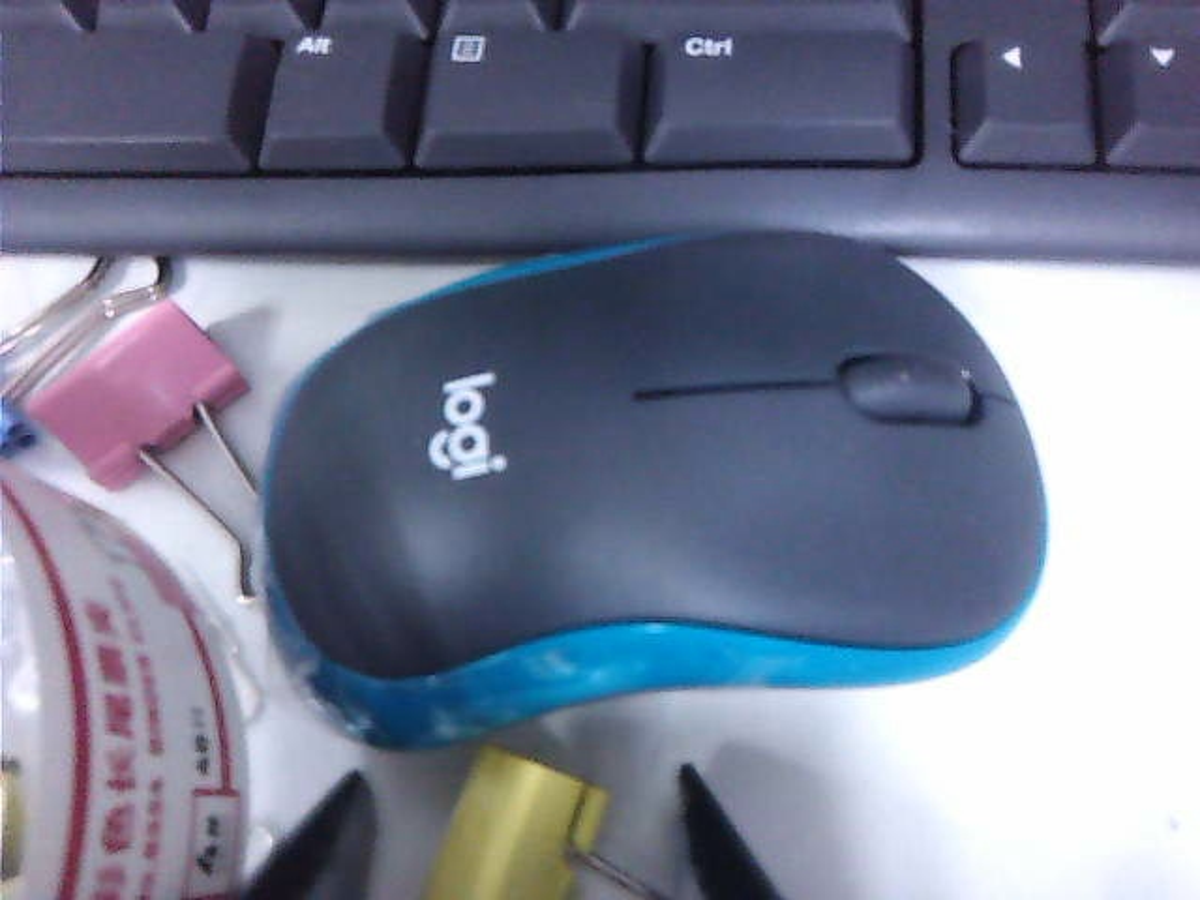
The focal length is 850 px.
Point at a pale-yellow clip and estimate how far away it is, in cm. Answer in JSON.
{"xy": [516, 825], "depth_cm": 9.4}
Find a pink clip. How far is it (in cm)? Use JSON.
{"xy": [137, 394], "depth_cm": 12.8}
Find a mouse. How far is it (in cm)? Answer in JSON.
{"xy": [657, 488], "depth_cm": 8.5}
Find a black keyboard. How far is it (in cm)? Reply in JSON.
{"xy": [565, 113], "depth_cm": 12.3}
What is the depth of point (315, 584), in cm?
9.2
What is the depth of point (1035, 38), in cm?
12.1
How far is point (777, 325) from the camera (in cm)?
9.6
